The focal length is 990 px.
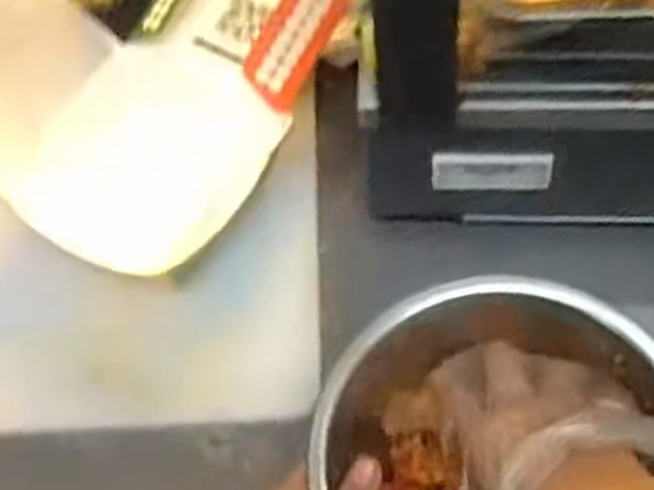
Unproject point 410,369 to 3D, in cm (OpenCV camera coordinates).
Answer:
(4.4, 6.4, 51.0)

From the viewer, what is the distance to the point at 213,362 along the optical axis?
53.6 centimetres

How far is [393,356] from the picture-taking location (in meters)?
0.518

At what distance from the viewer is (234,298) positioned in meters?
0.557

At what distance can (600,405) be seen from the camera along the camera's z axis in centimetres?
42.4

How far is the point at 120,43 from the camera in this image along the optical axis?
57.2 cm

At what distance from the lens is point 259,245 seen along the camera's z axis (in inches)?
22.59

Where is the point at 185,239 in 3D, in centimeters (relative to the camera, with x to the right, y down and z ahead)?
(-7.2, -0.3, 50.9)

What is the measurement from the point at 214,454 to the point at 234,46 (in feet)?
0.739

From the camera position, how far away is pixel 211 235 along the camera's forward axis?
1.681ft

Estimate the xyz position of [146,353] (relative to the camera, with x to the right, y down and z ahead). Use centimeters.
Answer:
(-9.7, 5.9, 53.9)

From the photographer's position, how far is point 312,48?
54.6 cm

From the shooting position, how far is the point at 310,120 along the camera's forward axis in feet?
1.984
